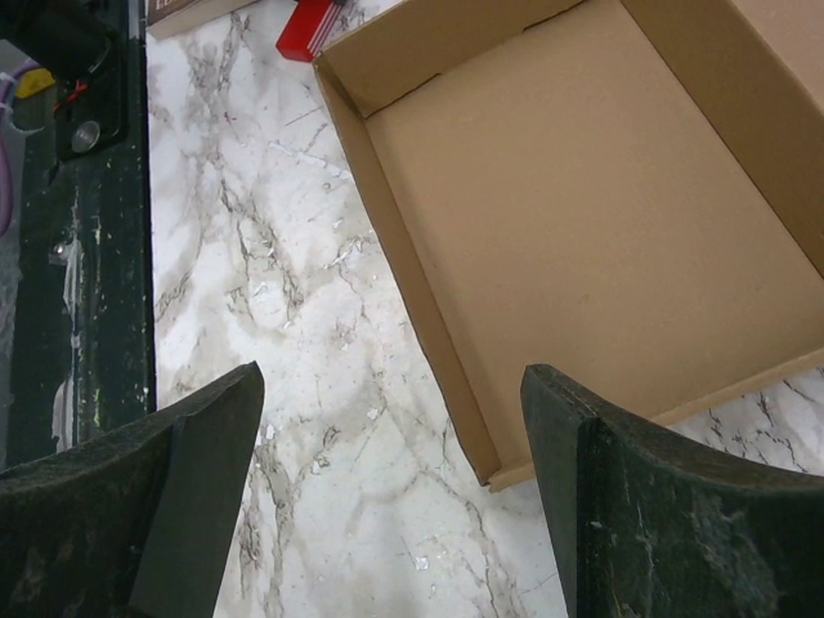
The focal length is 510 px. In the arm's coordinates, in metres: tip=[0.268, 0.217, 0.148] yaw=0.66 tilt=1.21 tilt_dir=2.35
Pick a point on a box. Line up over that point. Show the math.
Box: pixel (568, 218)
Where the gripper would land: (451, 406)
Offset right in the picture ≈ 0.062 m
Offset up in the picture ≈ 0.108 m
Picture right, in the arm's axes = (cos(yaw), sin(yaw)) = (cos(0.66), sin(0.66)) = (0.790, 0.613)
Picture up, in the arm's axes = (-sin(yaw), cos(yaw)) = (-0.613, 0.790)
Move = offset right × picture right + offset up × picture up = 0.062 × (0.790, 0.613) + 0.108 × (-0.613, 0.790) = (-0.017, 0.123) m
Goal = tip + move = (0.268, 0.217) + (-0.017, 0.123) = (0.251, 0.340) m
Length of the move = √((-0.017)² + 0.123²) = 0.124 m
Lined up to begin with (within 0.02 m)? 0.124 ≥ 0.02, so no
